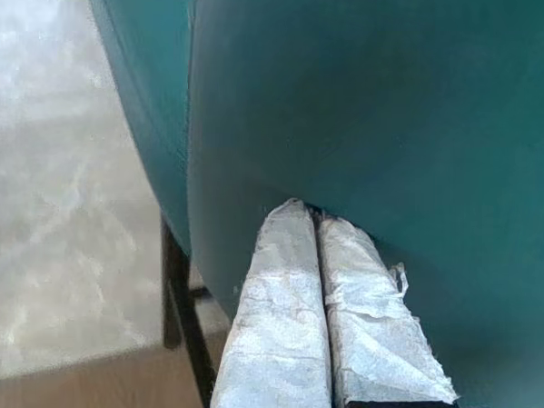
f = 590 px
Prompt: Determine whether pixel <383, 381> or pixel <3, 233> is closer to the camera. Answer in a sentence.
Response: In the comparison between pixel <383, 381> and pixel <3, 233>, the closer to the camera is pixel <383, 381>.

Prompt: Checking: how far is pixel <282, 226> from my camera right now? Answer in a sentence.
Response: The depth at pixel <282, 226> is 13.3 cm.

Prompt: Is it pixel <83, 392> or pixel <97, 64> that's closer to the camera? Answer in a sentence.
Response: Between pixel <83, 392> and pixel <97, 64>, the lens is nearest to pixel <83, 392>.

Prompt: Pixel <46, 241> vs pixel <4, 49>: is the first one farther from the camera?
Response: No

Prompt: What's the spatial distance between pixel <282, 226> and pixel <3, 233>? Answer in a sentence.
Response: Taking depth into account, pixel <282, 226> and pixel <3, 233> are 92.0 cm apart.

